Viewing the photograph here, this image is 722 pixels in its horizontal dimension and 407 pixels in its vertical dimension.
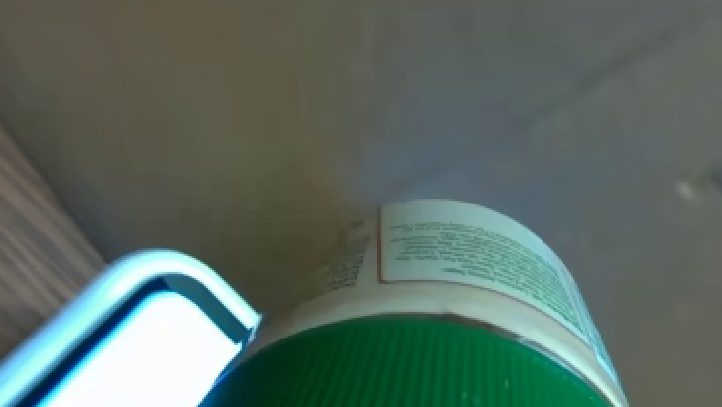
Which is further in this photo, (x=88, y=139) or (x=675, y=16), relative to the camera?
(x=88, y=139)

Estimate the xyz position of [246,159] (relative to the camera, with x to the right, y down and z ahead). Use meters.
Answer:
(-0.043, -0.016, 0.251)

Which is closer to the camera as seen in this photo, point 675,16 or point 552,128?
point 675,16

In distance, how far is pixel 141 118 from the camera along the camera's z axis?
0.27m

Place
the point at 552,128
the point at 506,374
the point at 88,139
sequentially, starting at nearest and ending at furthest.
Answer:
the point at 506,374 < the point at 552,128 < the point at 88,139

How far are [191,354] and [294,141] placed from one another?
0.286 feet

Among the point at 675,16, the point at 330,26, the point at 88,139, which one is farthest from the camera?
the point at 88,139

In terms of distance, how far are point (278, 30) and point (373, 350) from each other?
0.582 ft

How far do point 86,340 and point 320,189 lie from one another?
9.7cm

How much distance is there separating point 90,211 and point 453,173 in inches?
6.38

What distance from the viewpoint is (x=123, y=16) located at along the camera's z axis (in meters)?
0.26

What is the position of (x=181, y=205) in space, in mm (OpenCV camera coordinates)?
(-73, 1, 271)

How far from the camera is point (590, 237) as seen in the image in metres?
0.20

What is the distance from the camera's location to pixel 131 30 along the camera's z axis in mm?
255

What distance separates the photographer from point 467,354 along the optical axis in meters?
0.07

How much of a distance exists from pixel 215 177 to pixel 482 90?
0.11 meters

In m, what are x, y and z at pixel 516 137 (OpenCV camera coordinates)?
(0.050, -0.021, 0.204)

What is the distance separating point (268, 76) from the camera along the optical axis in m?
0.24

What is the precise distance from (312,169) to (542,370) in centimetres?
17.4

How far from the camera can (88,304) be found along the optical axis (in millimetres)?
177

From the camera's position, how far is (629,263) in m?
0.20

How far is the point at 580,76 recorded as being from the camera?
0.623 ft

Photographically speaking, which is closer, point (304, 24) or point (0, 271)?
point (304, 24)
